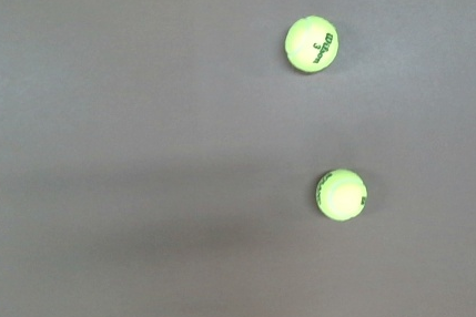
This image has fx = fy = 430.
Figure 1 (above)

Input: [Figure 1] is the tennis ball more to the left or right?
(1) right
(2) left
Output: (1)
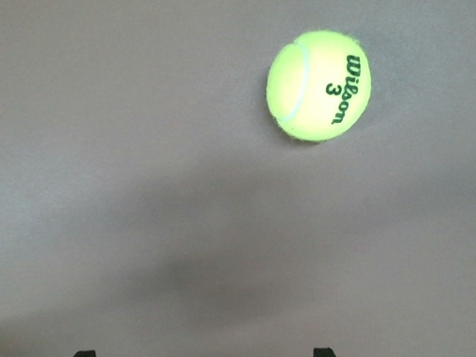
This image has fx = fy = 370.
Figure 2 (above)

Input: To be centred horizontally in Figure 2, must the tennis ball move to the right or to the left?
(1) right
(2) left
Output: (2)
